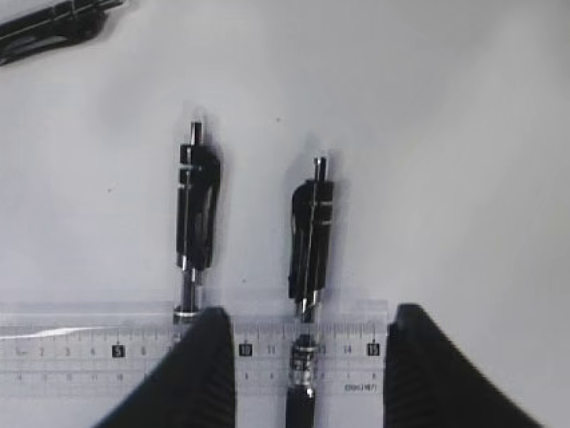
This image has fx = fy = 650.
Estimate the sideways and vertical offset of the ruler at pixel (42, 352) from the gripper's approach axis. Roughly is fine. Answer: Left: 104mm, down: 96mm
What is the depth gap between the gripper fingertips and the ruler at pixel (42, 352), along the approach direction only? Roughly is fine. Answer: Approx. 116mm
